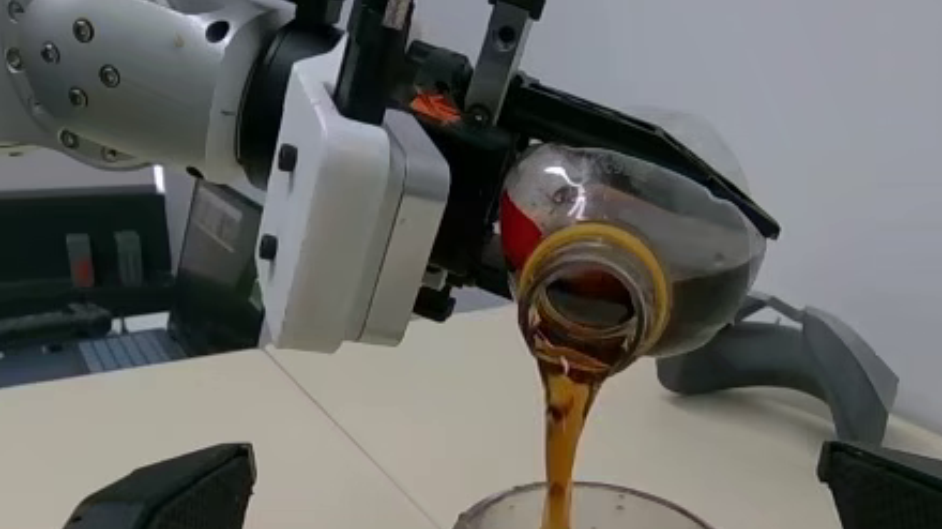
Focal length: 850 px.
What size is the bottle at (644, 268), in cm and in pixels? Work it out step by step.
Actual size: about 5.9 cm
Edges: (501, 236), (748, 291)
Size in pixels = sqrt((748 - 501)^2 + (291 - 236)^2) = 253 px
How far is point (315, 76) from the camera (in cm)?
17.1
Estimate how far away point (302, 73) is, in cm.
17.1
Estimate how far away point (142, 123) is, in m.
0.216
